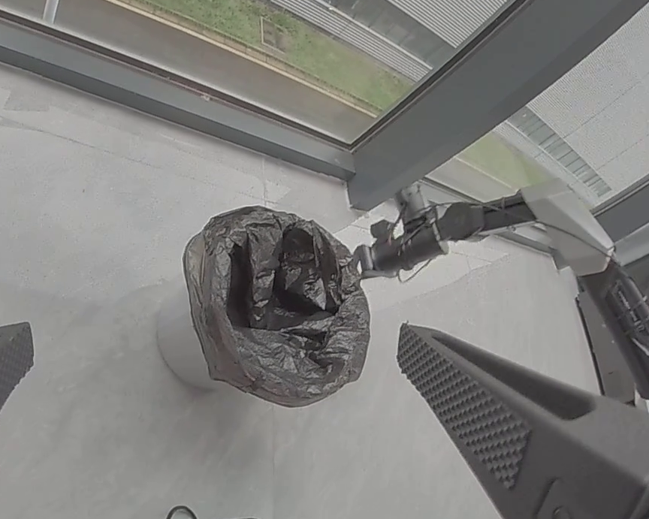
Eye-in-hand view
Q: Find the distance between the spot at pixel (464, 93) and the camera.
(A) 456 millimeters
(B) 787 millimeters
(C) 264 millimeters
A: (B) 787 millimeters
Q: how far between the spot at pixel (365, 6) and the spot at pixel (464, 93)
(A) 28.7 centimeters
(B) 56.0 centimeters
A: (A) 28.7 centimeters
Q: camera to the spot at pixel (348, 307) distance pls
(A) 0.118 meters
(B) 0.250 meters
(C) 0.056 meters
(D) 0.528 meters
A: (D) 0.528 meters
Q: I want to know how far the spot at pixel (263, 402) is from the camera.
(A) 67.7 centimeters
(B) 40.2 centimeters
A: (A) 67.7 centimeters
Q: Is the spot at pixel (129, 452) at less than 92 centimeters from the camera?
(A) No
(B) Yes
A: (B) Yes
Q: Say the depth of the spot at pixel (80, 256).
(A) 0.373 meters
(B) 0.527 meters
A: (B) 0.527 meters
